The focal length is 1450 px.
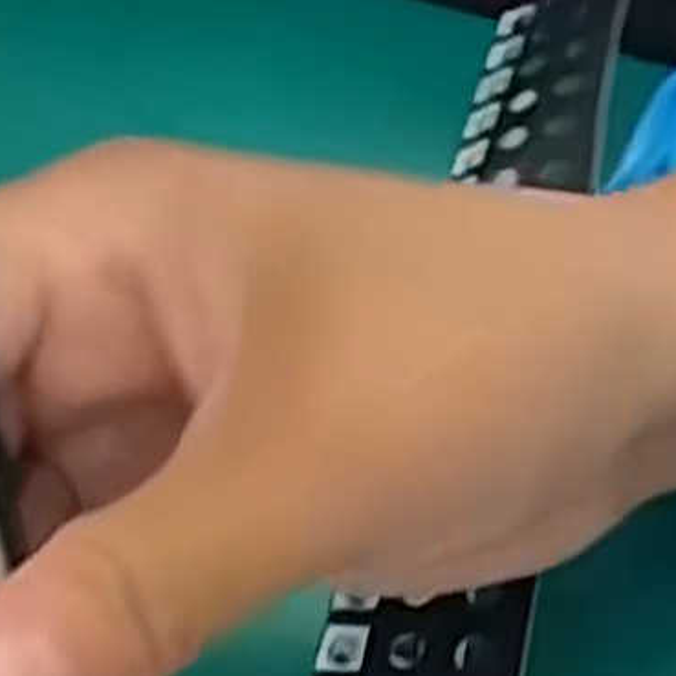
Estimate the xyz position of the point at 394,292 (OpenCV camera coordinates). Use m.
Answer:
(0.007, -0.006, 0.175)

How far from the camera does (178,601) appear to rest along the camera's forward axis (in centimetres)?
16.7

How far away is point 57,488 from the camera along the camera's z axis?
209 millimetres

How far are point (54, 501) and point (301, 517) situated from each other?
5.6 cm

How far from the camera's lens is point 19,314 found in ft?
0.58

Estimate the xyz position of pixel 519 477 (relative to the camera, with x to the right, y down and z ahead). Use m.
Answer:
(0.023, 0.017, 0.182)

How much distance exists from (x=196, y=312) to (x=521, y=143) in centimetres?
22.0

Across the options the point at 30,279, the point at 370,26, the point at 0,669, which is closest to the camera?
the point at 0,669

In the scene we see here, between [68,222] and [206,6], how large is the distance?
24.4cm

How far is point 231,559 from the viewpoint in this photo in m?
0.17

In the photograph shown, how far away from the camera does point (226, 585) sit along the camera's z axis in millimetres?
168

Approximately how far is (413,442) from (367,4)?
251 millimetres

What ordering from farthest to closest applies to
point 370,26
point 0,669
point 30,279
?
point 370,26 > point 30,279 > point 0,669

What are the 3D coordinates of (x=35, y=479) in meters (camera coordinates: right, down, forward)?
(-0.043, 0.020, 0.208)

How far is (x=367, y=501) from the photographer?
167mm

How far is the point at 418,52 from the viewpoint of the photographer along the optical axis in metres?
0.40

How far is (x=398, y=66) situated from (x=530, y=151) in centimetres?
4.5

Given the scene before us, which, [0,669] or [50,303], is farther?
[50,303]

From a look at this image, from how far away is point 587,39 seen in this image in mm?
352

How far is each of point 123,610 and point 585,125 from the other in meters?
0.25

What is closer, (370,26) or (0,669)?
(0,669)

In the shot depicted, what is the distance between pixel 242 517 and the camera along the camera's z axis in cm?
16.6

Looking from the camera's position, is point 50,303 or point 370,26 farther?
point 370,26
